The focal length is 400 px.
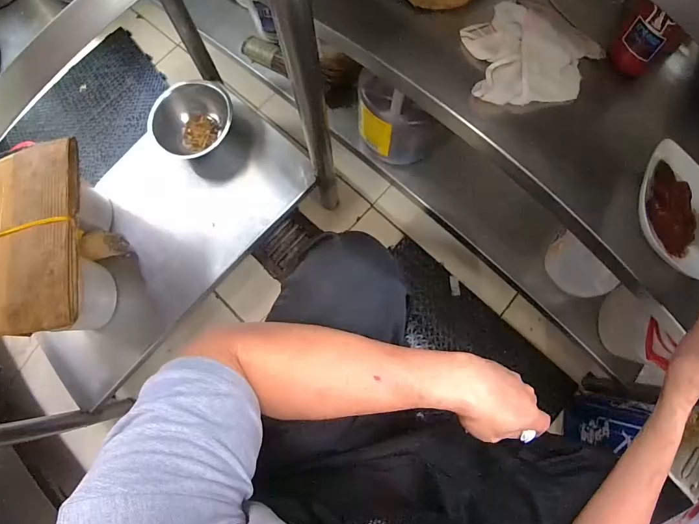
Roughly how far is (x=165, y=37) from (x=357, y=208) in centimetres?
87.3

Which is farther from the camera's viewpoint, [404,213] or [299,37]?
[404,213]

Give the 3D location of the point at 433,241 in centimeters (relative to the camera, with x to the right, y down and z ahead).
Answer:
(19.5, -4.6, 92.1)

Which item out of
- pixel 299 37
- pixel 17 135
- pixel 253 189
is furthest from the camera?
pixel 17 135

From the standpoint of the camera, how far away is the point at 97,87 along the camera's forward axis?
99.8 centimetres

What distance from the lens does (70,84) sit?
1018 millimetres

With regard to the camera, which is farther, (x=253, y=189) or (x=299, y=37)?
(x=253, y=189)

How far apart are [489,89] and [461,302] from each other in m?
0.571

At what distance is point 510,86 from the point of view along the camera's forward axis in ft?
1.300

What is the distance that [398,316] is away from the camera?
40.8cm

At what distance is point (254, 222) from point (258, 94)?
0.493 metres

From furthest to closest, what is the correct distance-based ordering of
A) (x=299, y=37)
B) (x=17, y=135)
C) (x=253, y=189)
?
(x=17, y=135), (x=253, y=189), (x=299, y=37)

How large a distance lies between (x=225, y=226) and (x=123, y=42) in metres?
0.936

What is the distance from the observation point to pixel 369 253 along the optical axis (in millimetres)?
417

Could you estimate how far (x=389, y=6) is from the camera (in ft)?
1.484

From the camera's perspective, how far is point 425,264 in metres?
0.901

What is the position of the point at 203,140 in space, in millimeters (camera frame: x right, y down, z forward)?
(-288, -236, 727)

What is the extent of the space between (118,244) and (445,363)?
621 mm

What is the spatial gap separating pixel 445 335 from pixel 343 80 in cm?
58.8

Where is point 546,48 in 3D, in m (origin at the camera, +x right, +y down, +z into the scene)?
(0.248, -0.253, 0.397)

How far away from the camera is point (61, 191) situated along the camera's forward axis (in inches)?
18.49

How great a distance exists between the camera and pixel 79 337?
67.5 centimetres

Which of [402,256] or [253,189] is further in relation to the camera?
[402,256]
